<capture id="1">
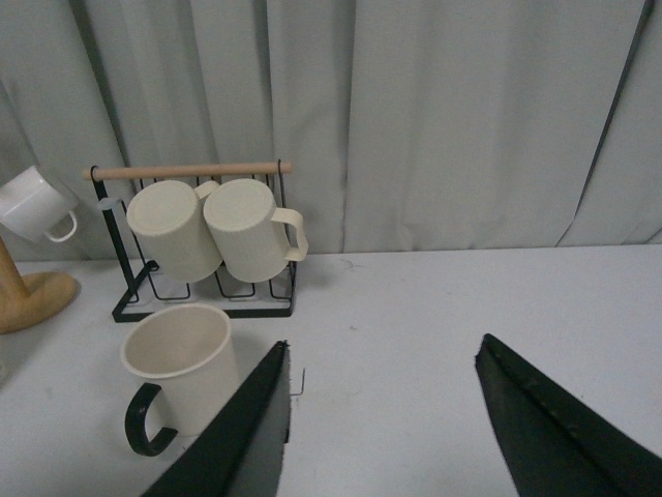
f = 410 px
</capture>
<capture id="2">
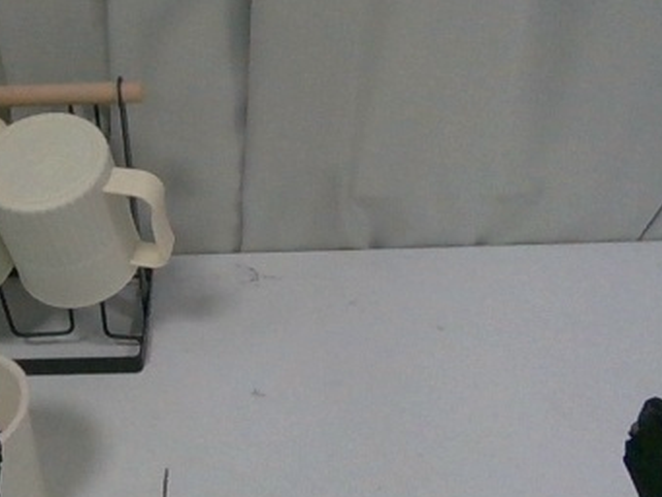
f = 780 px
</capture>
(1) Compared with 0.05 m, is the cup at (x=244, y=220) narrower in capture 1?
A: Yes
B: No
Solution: B: No
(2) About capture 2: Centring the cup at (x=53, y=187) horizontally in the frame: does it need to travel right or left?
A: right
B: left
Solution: A: right
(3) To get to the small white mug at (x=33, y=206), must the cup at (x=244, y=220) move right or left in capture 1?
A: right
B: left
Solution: B: left
